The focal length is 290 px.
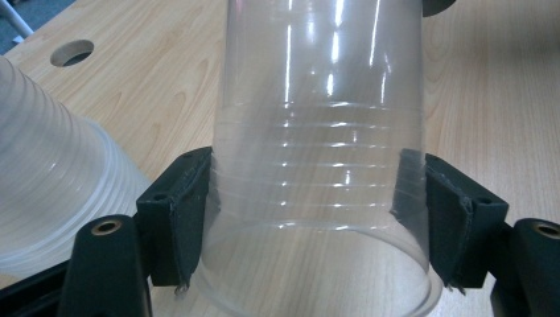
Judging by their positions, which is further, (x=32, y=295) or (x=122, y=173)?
(x=122, y=173)

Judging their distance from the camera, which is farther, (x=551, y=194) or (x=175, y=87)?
(x=175, y=87)

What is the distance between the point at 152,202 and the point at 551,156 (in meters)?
0.269

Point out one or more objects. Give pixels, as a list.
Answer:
- clear plastic cup [317, 132]

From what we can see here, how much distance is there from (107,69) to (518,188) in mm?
388

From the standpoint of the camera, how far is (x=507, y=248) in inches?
2.56

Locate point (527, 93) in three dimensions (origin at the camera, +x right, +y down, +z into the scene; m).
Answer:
(0.213, -0.056, 0.243)

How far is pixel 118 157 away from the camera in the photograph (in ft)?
0.443

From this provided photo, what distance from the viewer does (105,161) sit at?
12.5cm

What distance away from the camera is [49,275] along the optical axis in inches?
2.43

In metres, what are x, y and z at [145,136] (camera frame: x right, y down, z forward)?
(-0.117, -0.019, 0.251)

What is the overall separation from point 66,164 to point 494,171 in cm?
25.7

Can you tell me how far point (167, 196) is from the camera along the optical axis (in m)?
0.072

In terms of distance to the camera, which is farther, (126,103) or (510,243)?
(126,103)

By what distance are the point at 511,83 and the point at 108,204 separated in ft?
1.046

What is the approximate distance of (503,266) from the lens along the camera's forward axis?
6.5 centimetres

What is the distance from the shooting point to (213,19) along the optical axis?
346 mm

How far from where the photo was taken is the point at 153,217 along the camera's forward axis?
7.0 centimetres
